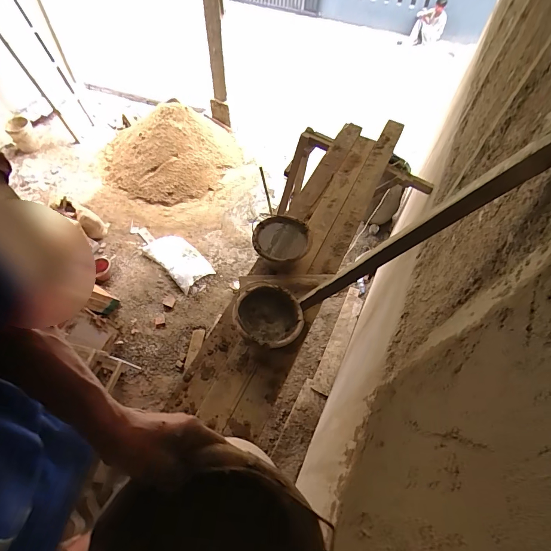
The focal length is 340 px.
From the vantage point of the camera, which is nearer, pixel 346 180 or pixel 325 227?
pixel 325 227

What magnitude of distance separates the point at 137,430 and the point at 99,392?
0.053 metres

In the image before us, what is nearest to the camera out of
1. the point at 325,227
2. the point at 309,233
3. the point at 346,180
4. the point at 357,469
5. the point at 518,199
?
the point at 518,199

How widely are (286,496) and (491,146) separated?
4.091ft

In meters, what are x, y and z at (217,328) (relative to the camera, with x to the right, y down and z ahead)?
(-0.235, 0.216, 1.389)

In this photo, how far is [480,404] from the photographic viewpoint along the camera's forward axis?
1.648 feet

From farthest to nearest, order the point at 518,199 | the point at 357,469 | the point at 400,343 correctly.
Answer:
the point at 400,343 > the point at 357,469 > the point at 518,199

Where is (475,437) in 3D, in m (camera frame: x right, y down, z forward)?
(0.276, 0.224, 0.476)

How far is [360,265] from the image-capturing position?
1005mm

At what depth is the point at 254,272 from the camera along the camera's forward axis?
1.551 m

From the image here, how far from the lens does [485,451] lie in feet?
1.450

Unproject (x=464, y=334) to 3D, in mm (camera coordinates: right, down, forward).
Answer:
(364, 114, 665)

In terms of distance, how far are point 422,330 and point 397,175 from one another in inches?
52.00

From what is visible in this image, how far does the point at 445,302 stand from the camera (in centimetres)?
93.0

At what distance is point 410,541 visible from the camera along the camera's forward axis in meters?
0.518

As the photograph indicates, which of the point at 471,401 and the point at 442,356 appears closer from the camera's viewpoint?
the point at 471,401

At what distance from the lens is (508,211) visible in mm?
769

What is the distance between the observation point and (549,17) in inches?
44.15

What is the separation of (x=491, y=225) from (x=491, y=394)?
0.514 meters

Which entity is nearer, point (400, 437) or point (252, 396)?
point (400, 437)

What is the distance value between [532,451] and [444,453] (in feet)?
0.670

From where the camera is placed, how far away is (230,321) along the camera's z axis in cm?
140.4

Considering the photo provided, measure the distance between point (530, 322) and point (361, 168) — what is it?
65.64 inches
